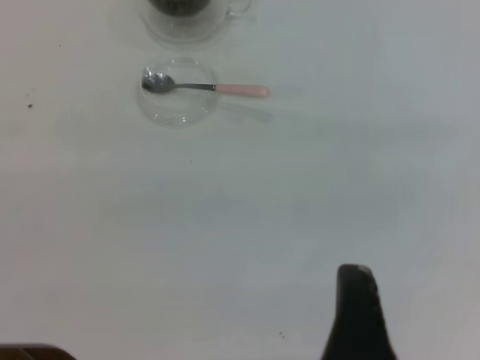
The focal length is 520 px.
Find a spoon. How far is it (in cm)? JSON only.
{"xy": [157, 82], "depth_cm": 56.0}
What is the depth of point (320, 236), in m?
0.480
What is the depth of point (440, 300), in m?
0.452
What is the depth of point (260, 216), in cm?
48.9
